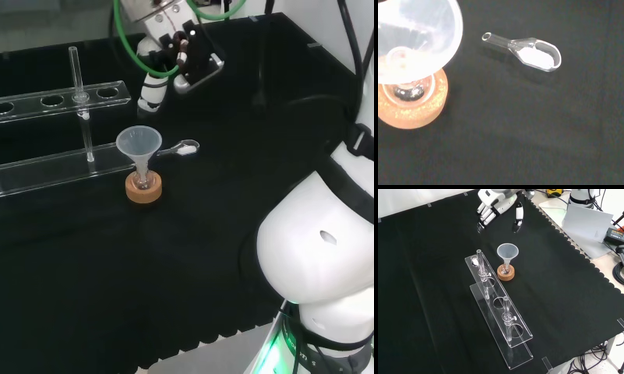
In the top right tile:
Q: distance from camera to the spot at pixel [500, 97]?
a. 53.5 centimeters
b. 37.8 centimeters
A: b
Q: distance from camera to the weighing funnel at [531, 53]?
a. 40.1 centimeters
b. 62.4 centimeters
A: a
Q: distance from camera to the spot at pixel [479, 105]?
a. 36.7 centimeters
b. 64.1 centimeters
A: a
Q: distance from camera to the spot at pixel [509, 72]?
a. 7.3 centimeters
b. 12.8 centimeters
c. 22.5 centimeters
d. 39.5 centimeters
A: d
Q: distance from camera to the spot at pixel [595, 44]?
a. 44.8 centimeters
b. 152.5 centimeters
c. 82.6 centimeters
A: a
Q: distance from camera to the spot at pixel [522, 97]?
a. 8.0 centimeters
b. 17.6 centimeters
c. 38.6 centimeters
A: c
